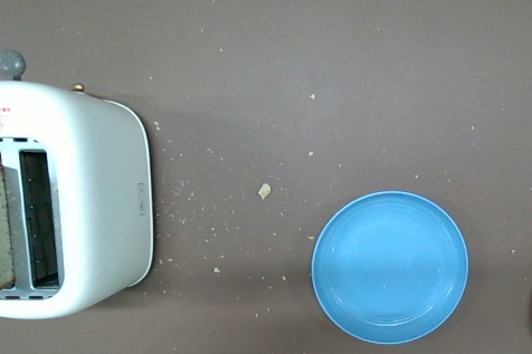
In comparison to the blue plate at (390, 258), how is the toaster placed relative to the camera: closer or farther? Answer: closer
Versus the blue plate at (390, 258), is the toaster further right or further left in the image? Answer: left
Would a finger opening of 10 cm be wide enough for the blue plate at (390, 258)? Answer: no
